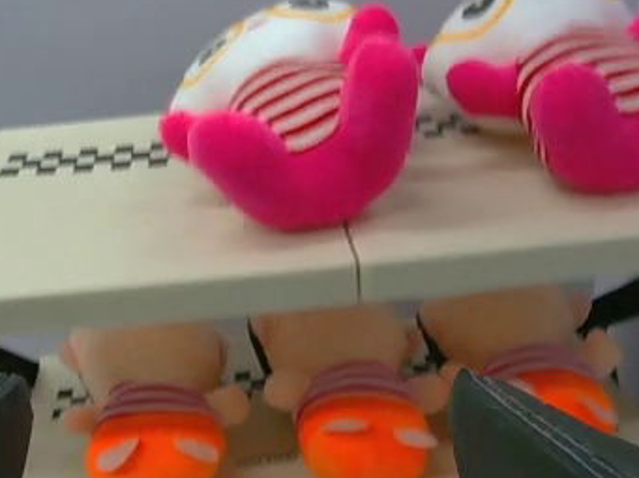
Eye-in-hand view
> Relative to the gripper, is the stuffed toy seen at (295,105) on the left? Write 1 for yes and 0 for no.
0
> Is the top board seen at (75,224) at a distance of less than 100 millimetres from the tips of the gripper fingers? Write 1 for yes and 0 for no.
0
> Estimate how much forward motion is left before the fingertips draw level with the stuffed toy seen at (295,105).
216 millimetres or so.
